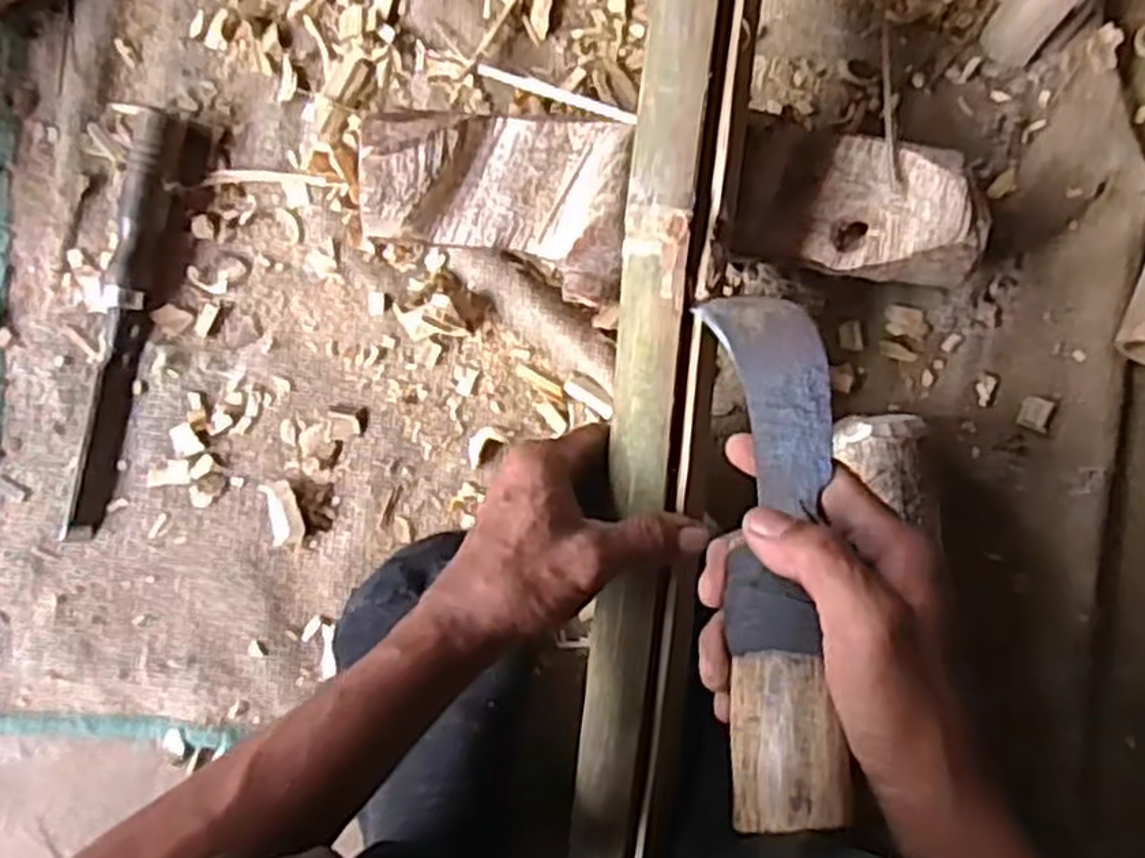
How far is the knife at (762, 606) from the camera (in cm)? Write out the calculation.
Edge pixels: (758, 297), (799, 831)
Actual size parallel to the image plane ≈ 22.4 cm
Size in pixels = √((799 - 758)² + (831 - 297)²) = 536 px
Focal length ≈ 930 px
Distance = focal length · actual size / size in pixels = 930 · 22.4 / 536 = 38.9 cm
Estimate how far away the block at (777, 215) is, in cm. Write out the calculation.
Edge pixels: (359, 207), (987, 215)
Actual size parallel to the image plane ≈ 34.5 cm
Size in pixels = √((987 - 359)² + (215 - 207)²) = 628 px
Distance = focal length · actual size / size in pixels = 930 · 34.5 / 628 = 51.1 cm
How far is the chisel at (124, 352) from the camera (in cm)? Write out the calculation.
Edge pixels: (159, 108), (84, 541)
Actual size parallel to the image plane ≈ 24.8 cm
Size in pixels = √((159 - 84)² + (541 - 108)²) = 439 px
Distance = focal length · actual size / size in pixels = 930 · 24.8 / 439 = 52.5 cm
